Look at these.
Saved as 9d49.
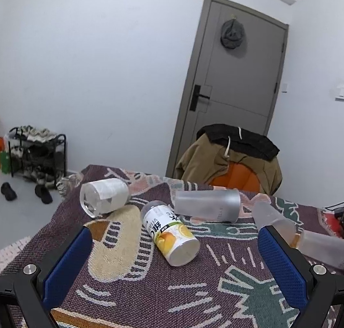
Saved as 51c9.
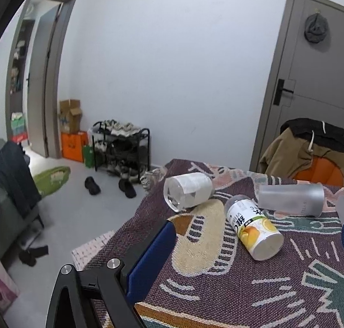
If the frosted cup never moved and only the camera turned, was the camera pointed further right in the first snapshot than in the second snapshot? yes
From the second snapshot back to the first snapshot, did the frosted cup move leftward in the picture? yes
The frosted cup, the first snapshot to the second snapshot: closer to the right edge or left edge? right edge
